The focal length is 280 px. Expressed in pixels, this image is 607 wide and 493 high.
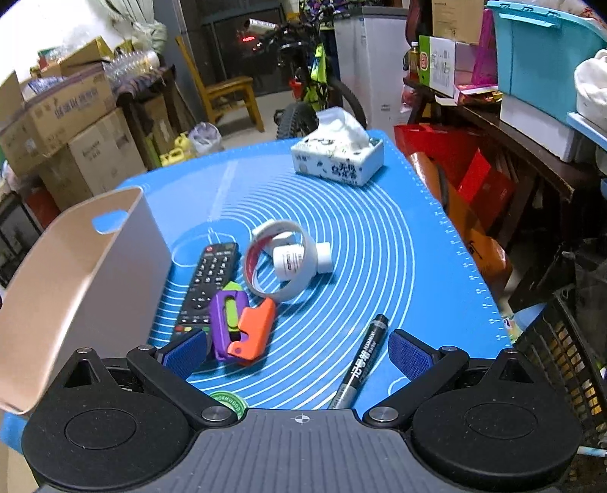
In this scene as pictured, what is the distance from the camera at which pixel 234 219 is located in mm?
416

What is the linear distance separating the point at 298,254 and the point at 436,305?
0.152 m

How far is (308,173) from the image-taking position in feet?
1.531

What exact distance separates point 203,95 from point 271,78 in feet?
4.560

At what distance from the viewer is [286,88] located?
2.727 metres

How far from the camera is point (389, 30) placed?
0.939 m

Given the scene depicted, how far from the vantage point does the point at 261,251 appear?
1.096 ft

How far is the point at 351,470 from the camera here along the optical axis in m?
0.042

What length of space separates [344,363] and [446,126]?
1.125 meters

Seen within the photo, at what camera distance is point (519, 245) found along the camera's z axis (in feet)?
2.076

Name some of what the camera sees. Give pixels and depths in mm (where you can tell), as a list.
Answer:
- small white bottle (290, 262): 292 mm
- green lid (228, 402)
- black crate (562, 364)
- tissue box (338, 161): 411 mm
- black remote (207, 286): 302 mm
- black marker (360, 362): 224 mm

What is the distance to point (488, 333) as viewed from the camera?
0.759ft

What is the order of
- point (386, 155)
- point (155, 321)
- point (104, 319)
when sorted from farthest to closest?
point (386, 155) → point (155, 321) → point (104, 319)

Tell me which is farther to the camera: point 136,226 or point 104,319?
point 136,226

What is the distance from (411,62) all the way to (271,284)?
118.8 centimetres

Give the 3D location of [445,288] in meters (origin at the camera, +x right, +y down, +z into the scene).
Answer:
(0.154, 0.022, 0.277)

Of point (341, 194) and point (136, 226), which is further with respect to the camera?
point (341, 194)

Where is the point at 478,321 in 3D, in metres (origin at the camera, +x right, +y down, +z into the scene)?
(0.177, 0.054, 0.242)
